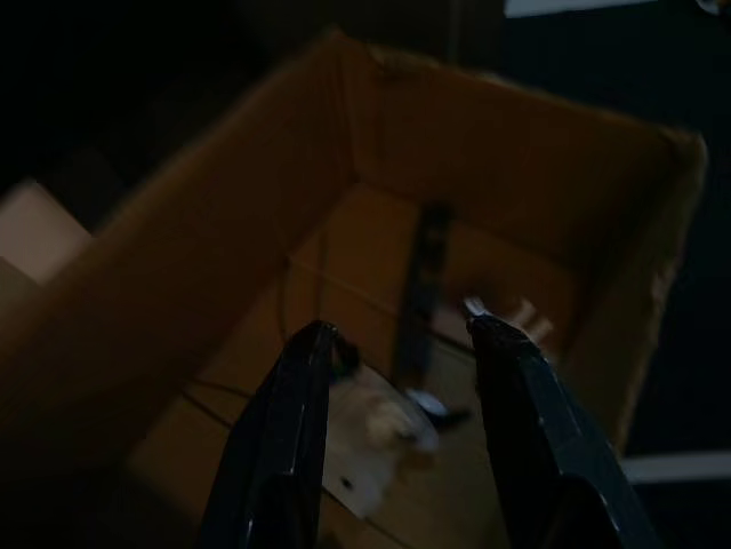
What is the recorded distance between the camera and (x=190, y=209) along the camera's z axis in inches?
12.57

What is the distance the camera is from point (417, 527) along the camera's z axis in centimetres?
34.3

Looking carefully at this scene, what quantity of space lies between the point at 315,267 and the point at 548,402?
39.4 cm

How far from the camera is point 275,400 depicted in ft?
0.25

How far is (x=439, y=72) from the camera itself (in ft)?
1.20

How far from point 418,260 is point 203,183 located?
0.21 m

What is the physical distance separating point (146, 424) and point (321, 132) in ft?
0.95

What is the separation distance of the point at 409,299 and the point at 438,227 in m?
0.09

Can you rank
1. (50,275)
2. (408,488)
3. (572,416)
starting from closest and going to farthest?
(572,416)
(50,275)
(408,488)

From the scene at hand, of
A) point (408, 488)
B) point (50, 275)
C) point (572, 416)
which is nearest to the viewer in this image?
point (572, 416)

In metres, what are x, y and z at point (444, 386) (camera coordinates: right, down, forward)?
(0.064, 0.097, 0.396)

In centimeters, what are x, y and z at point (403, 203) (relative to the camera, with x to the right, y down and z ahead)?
(3.7, -7.3, 49.5)

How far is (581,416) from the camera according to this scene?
0.07 m

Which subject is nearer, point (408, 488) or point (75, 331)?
point (75, 331)

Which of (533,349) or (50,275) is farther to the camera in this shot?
(50,275)

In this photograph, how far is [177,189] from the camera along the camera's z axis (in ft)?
0.99

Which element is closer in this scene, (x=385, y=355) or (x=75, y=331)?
(x=75, y=331)

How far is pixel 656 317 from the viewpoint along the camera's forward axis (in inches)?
9.72

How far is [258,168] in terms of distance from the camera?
368mm

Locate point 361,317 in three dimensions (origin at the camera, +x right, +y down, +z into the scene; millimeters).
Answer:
(-7, 42, 431)

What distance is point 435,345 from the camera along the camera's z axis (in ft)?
1.36

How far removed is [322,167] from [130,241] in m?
0.21

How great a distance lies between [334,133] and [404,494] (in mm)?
321
